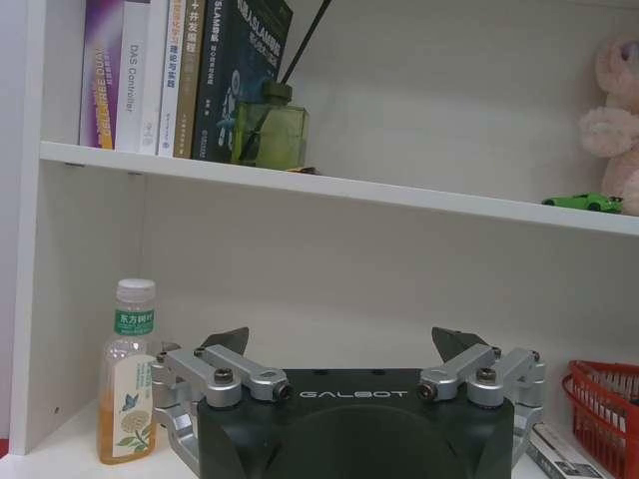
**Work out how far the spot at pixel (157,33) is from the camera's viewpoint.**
About 434 millimeters.

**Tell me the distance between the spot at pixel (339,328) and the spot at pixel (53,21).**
545 millimeters or so.

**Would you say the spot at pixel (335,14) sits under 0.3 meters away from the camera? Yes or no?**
no

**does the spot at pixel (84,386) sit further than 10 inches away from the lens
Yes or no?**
yes

